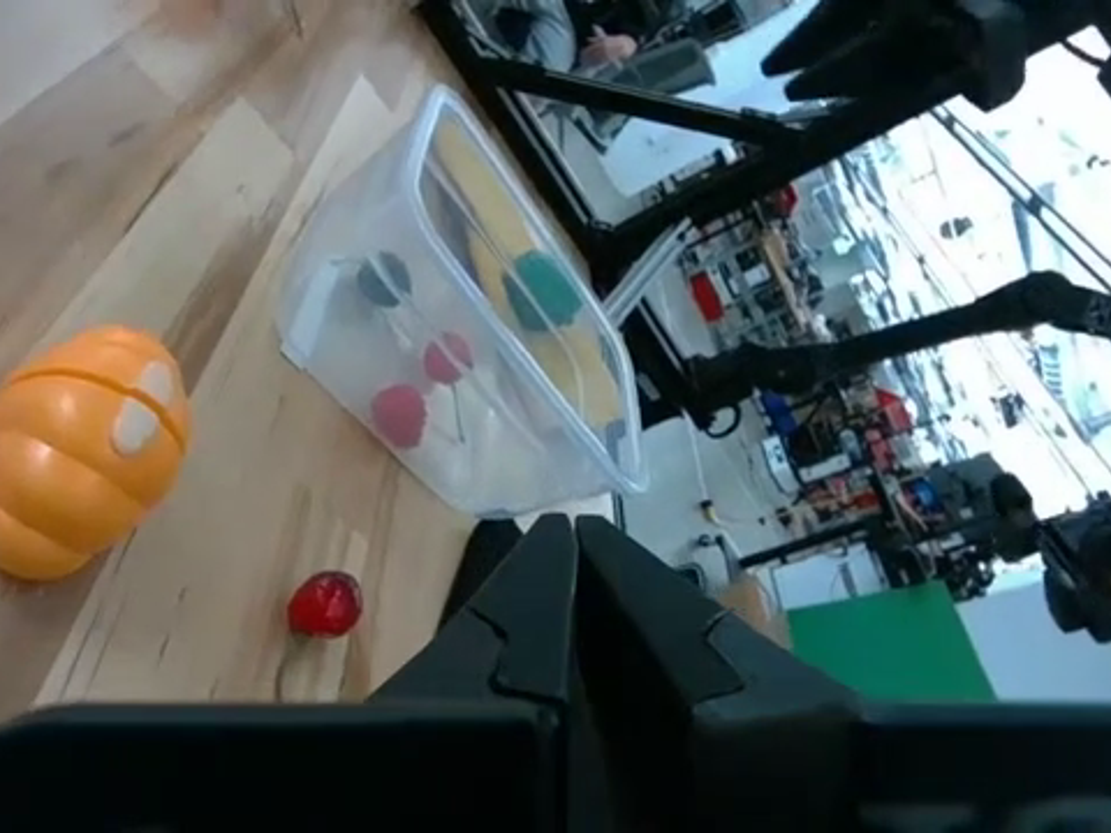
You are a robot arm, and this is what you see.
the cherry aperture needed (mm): 22
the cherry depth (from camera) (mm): 233
